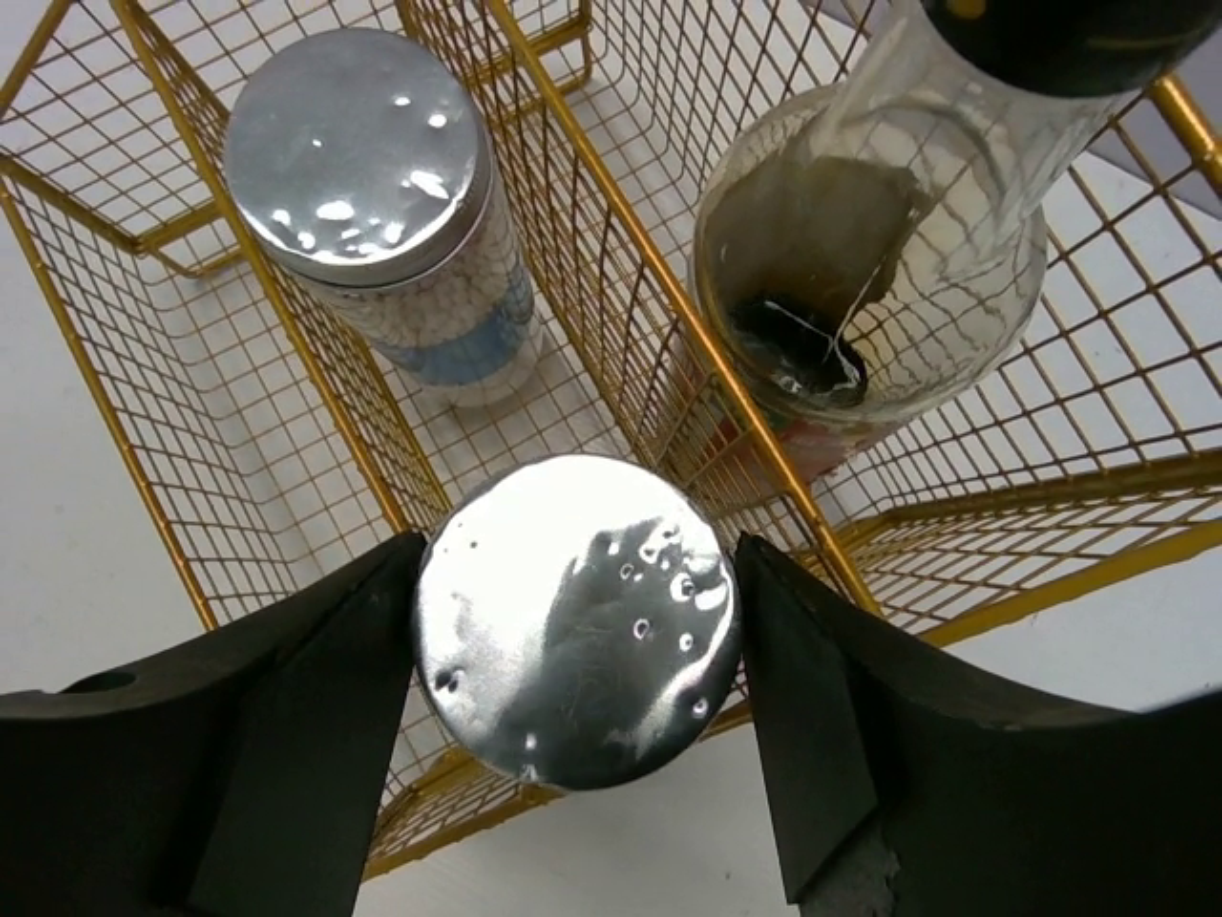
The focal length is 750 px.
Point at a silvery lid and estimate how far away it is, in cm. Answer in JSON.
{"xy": [358, 157], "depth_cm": 16.3}
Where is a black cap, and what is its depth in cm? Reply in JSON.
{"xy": [1075, 48], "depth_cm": 6.8}
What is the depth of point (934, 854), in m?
0.06
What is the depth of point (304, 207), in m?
0.16
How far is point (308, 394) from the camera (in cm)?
34.4
